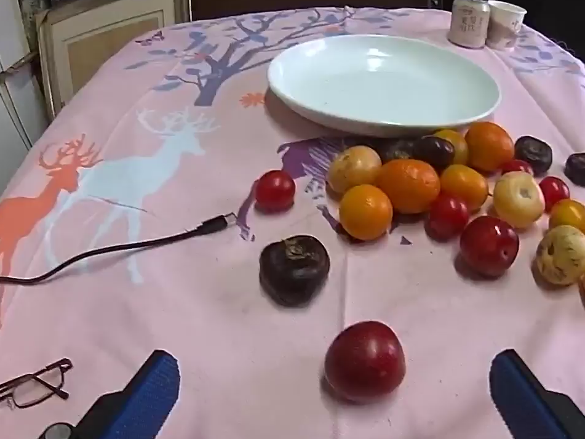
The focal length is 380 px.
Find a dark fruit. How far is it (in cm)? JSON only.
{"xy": [293, 264], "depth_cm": 22.4}
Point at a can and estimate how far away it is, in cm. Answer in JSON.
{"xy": [470, 12], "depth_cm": 50.2}
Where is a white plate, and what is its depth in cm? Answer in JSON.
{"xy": [388, 86], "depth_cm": 41.0}
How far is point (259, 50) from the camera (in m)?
0.506
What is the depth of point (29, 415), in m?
0.162
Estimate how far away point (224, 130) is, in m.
0.360
